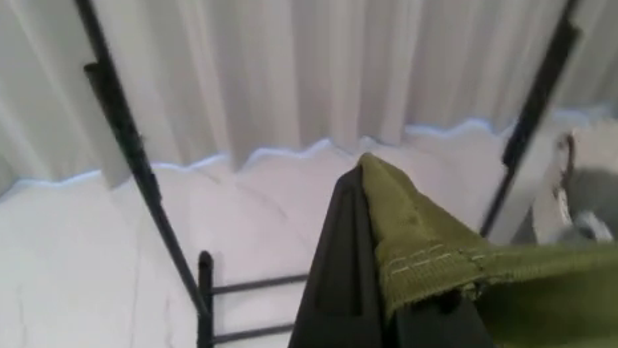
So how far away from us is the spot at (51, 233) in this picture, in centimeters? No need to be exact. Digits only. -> 133
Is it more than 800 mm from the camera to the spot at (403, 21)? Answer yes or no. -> yes
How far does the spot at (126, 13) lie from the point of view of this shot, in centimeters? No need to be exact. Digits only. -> 115
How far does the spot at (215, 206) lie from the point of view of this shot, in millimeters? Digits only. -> 1398
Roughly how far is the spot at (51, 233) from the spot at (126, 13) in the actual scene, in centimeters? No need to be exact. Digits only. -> 69
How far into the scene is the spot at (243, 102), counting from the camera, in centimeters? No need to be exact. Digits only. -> 139
